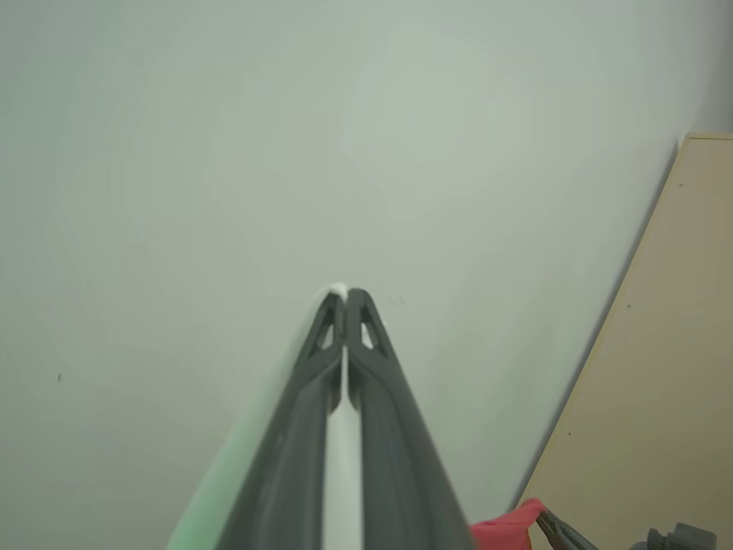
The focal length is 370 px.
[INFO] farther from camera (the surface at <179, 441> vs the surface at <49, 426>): the surface at <179, 441>
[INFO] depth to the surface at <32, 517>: 15.5 inches
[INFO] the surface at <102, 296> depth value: 16.4 inches
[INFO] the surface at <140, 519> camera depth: 19.2 inches
